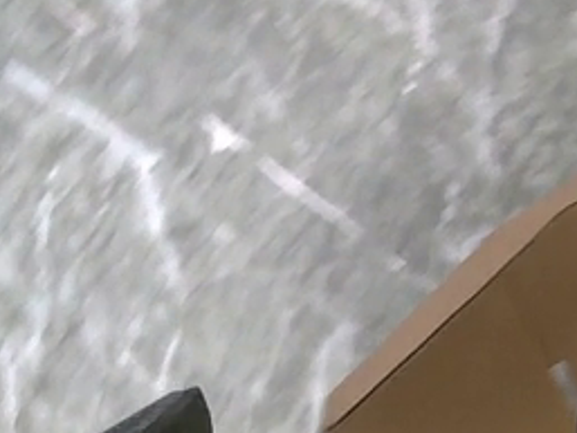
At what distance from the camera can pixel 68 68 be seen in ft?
1.533

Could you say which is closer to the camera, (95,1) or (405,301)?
(405,301)

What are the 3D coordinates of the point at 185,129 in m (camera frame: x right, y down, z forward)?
(-0.047, -0.041, 0.437)

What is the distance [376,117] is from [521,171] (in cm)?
7.3

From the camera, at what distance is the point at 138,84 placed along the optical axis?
1.487 ft

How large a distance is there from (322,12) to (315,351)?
0.168 metres

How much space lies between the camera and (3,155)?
459 mm

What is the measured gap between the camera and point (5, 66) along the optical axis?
0.477 meters

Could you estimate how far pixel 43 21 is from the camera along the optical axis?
0.481m

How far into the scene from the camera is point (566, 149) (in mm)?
383

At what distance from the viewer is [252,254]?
0.405 meters

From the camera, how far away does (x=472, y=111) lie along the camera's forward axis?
40.2 centimetres

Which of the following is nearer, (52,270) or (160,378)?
(160,378)

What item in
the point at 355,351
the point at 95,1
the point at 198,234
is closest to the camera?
the point at 355,351

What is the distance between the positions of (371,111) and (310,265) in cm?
7.9

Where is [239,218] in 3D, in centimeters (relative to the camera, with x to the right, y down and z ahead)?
(-2.2, 0.2, 41.4)

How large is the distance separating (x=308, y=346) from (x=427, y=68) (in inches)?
5.57

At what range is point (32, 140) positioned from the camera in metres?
0.458

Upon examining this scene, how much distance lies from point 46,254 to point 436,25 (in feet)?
0.699

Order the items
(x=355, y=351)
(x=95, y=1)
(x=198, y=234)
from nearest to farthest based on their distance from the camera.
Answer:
(x=355, y=351), (x=198, y=234), (x=95, y=1)

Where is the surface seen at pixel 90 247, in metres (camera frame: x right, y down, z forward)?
(-0.090, 0.016, 0.428)

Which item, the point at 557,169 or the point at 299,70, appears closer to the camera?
the point at 557,169
